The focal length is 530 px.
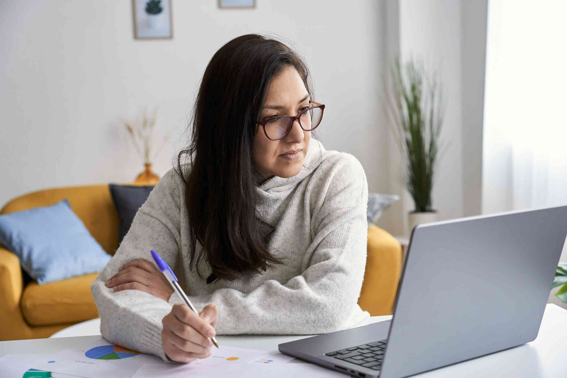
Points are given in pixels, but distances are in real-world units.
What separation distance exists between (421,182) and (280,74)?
2411 mm

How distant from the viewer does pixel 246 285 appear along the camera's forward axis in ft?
3.67

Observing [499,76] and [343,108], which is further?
[343,108]

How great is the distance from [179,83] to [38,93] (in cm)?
92

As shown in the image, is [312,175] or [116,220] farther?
[116,220]

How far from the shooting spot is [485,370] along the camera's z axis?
69 centimetres

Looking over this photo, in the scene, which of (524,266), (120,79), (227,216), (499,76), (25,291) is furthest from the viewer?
(120,79)

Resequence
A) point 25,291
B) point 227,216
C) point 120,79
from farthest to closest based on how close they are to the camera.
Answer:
point 120,79 > point 25,291 > point 227,216

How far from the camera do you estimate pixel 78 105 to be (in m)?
3.54

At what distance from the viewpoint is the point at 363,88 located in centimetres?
389

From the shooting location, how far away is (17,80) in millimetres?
3484

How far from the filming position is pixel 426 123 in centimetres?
357

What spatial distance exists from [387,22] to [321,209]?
120 inches

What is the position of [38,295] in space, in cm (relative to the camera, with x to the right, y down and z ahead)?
(-114, 50, 246)

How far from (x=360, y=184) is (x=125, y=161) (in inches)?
108

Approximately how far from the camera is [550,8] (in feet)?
8.50

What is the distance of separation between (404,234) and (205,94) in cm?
296

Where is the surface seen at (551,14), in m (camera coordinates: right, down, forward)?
(1.31, -0.85, 2.58)

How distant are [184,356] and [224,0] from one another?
10.9 feet

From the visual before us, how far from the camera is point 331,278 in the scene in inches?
37.5

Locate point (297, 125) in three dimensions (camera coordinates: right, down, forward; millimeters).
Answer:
(27, -128, 1062)

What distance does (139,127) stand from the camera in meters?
3.60

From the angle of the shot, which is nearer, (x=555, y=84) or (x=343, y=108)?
(x=555, y=84)
